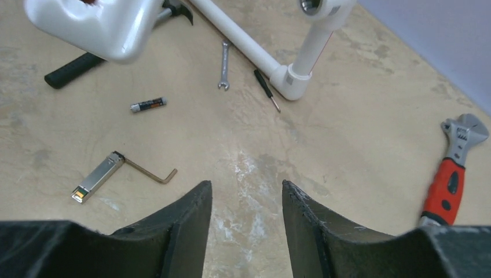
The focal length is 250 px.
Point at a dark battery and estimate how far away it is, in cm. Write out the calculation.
Pixel: (157, 102)
Endpoints: (131, 109), (166, 100)
Span in the image = √((166 - 131)² + (109 - 100)²) = 36 px
Actual span ≈ 4.3 cm
Distance = focal length · actual span / span in the image = 250 · 4.3 / 36 = 29.9 cm
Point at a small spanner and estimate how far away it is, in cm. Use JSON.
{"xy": [224, 83], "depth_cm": 35.5}
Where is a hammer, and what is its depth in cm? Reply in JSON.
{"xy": [65, 75], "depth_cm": 30.5}
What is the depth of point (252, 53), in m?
0.374
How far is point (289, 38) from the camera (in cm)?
44.5
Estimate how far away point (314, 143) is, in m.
0.331
